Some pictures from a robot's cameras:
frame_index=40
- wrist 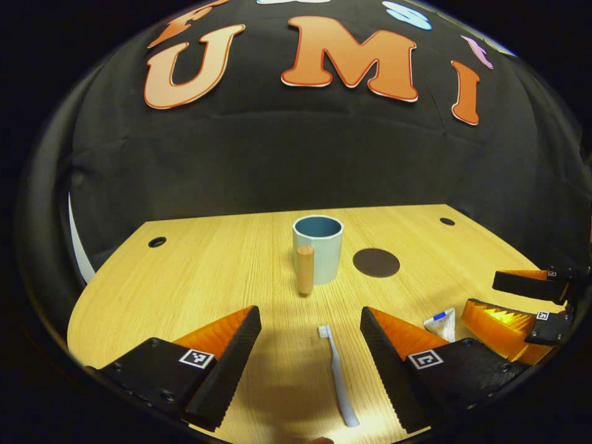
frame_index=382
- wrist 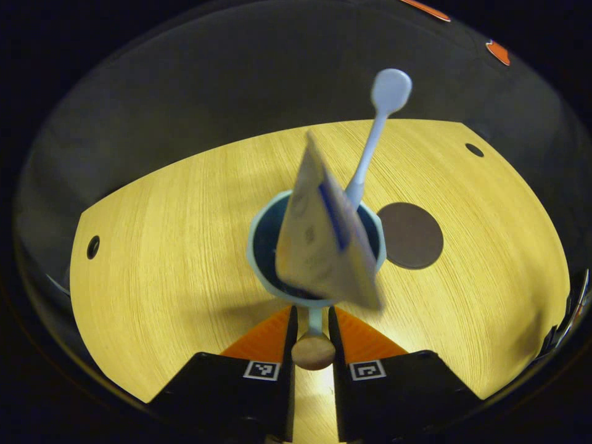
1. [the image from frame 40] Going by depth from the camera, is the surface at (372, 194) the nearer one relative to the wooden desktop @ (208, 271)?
No.
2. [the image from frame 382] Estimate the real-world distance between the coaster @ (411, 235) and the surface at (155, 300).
Roughly 14.2 inches.
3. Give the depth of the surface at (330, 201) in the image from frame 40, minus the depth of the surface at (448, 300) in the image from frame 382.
17.0 inches.
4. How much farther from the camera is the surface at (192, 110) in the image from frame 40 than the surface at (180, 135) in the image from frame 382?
4.8 inches.
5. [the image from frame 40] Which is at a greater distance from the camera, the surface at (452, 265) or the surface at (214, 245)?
The surface at (214, 245).
